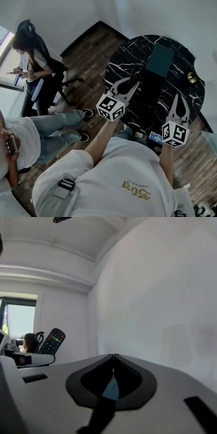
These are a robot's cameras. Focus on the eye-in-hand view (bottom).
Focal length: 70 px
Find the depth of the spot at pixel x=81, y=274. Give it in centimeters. approximately 151.5 cm
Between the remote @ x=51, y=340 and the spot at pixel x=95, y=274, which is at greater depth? the spot at pixel x=95, y=274
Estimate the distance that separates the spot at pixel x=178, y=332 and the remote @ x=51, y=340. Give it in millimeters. approximately 435 mm
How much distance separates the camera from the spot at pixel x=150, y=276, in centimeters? approximately 49.5 cm
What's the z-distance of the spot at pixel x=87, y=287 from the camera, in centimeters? approximately 142.6 cm
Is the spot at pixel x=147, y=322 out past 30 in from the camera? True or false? false
